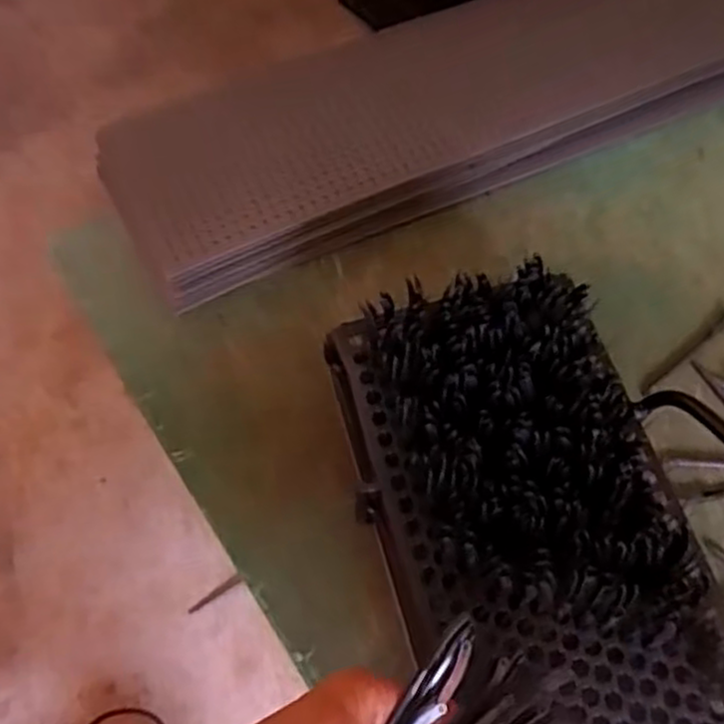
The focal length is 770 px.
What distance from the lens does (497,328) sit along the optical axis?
387 mm

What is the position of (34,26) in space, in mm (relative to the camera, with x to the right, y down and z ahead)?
(-587, -610, 1459)

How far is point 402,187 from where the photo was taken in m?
0.53

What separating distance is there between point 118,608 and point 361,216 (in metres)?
0.67

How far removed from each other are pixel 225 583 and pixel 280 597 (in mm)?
589

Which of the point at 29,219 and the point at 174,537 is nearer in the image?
the point at 174,537

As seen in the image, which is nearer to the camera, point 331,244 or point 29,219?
point 331,244

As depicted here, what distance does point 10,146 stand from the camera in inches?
51.84

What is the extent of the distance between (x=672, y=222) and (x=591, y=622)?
334mm

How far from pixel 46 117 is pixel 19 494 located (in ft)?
2.09

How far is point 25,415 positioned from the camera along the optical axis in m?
1.10

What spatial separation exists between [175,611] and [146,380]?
0.57 m

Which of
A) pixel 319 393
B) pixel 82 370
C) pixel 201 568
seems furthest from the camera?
pixel 82 370

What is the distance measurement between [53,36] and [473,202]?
1194 mm

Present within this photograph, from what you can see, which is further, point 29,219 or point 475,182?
point 29,219

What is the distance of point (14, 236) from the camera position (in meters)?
1.22

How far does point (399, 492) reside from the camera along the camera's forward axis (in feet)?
1.25

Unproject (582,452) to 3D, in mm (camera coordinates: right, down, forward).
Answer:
(105, 42, 355)

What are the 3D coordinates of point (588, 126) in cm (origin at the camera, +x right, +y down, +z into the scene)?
(17.8, -18.4, 58.3)

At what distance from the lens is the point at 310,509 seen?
459mm

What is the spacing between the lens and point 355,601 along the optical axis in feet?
1.41

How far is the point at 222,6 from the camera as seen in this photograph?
1520 mm

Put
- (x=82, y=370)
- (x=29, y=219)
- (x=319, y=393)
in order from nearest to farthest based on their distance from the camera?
(x=319, y=393) < (x=82, y=370) < (x=29, y=219)
